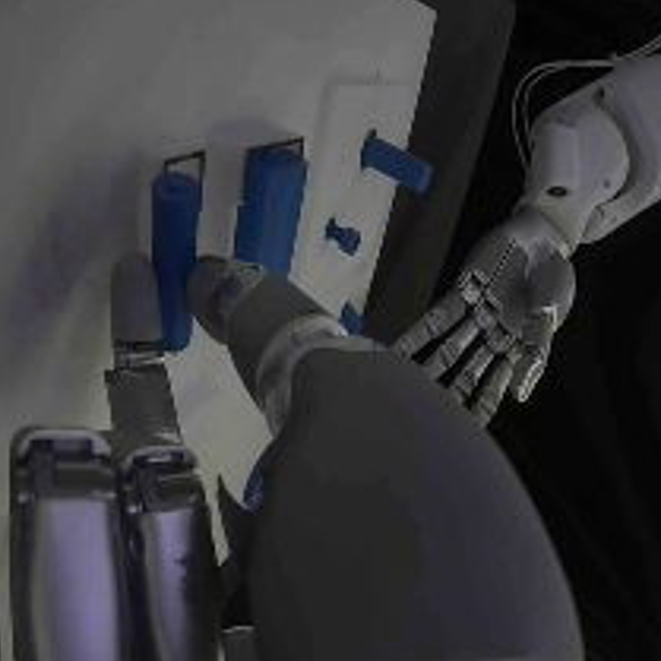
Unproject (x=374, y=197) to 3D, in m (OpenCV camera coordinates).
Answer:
(0.036, -0.083, 0.333)

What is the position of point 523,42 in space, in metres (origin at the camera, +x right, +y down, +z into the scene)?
(0.612, -0.696, 1.167)

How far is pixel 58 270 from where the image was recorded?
11.7 cm

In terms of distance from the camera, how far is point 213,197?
15.7 centimetres

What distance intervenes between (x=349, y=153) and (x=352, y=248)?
0.158ft

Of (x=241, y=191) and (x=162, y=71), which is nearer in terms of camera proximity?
(x=162, y=71)

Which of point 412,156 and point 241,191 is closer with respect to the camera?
point 241,191

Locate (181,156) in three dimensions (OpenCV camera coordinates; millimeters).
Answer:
(-49, -49, 137)

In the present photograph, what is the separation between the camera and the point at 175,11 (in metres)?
0.124

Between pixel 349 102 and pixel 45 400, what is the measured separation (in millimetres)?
204

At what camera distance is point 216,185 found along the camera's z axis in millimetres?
155

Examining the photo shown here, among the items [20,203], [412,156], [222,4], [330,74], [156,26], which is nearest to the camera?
[20,203]

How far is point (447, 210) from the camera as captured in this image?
61.8 centimetres

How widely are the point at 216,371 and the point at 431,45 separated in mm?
292

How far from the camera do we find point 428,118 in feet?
1.312

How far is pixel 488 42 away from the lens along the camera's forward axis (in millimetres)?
527

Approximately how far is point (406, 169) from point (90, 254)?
0.199m

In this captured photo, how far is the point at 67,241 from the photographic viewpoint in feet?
0.386

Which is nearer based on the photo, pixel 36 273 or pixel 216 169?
pixel 36 273

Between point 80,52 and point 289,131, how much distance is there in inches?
4.60

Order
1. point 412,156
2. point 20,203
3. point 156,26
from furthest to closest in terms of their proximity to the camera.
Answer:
1. point 412,156
2. point 156,26
3. point 20,203

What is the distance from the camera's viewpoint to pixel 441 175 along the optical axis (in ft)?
1.693
